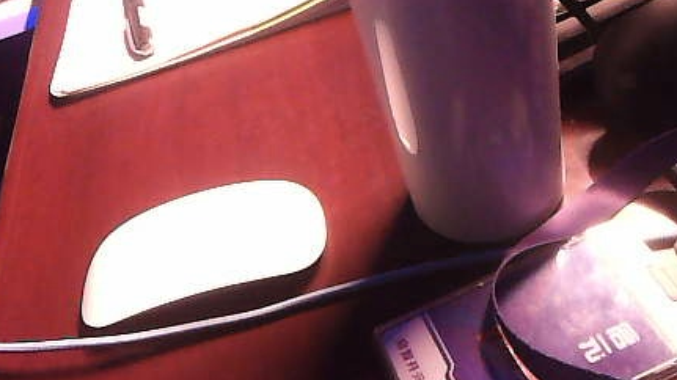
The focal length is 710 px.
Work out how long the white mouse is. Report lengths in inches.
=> At its longest, the white mouse measures roughly 4.4 in.
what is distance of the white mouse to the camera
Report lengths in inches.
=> The distance between the lens and the white mouse is 12.3 in.
